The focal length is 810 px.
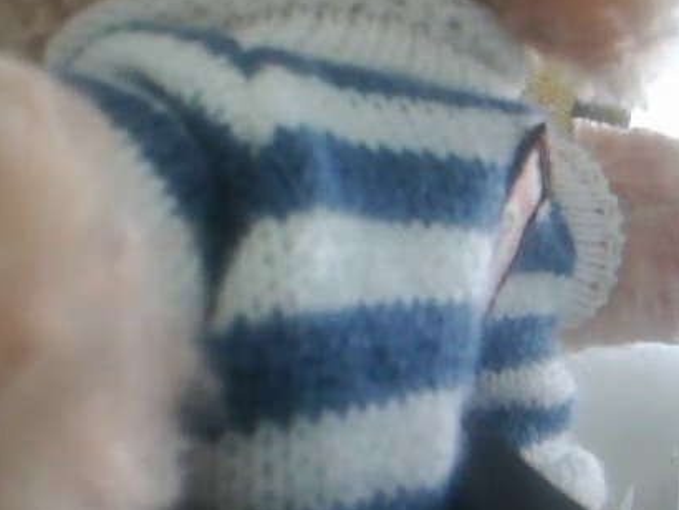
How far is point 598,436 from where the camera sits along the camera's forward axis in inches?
19.29

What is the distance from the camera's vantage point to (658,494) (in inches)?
22.58

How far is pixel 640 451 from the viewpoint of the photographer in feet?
1.795

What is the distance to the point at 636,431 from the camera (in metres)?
0.542

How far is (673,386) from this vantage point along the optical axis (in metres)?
0.602
